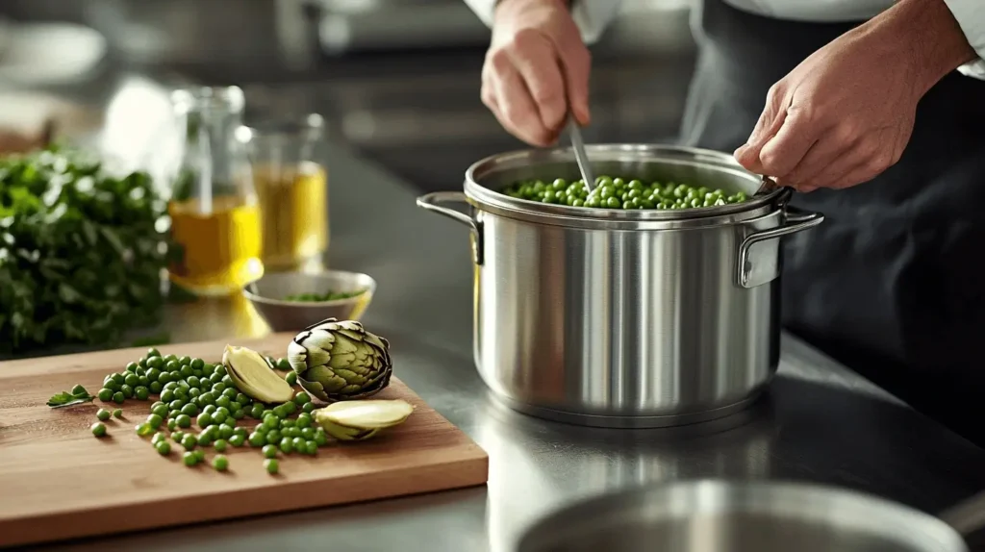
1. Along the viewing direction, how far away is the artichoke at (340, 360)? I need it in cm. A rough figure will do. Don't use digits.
One hundred thirty centimetres
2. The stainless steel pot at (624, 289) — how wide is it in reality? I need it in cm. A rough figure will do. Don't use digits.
Twenty centimetres
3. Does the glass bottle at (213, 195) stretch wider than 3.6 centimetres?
Yes
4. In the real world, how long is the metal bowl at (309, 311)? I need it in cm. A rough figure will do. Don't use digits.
Eleven centimetres
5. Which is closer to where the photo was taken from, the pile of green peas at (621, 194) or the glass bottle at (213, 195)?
The pile of green peas
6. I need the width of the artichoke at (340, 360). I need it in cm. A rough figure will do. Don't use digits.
Six centimetres
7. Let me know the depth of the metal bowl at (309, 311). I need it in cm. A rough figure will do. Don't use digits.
One hundred forty-nine centimetres
